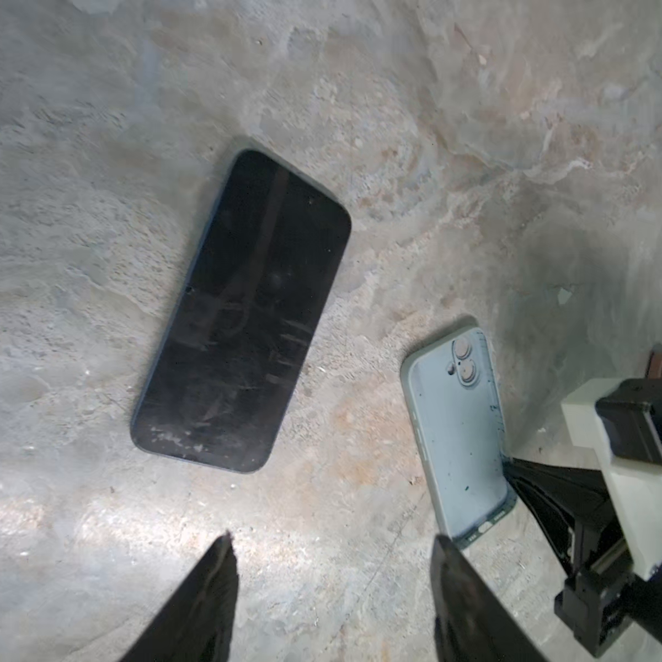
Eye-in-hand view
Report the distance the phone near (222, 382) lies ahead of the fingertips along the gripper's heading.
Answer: It's 0.10 m.
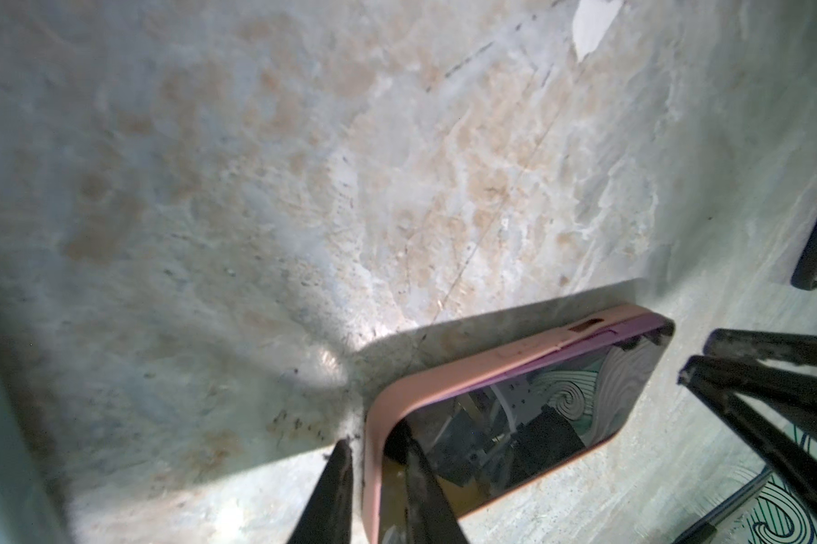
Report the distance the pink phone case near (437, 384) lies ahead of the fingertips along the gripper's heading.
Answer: It's 0.01 m.
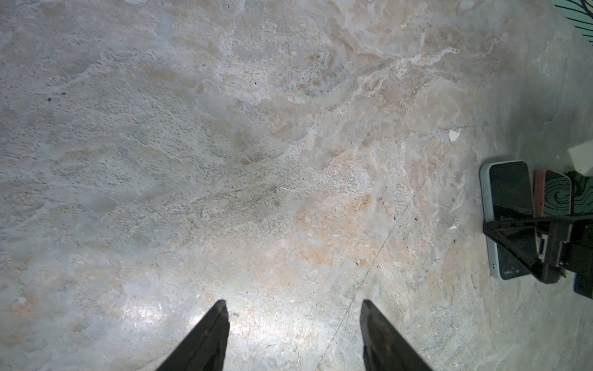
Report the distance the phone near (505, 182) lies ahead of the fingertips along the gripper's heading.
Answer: It's 0.19 m.
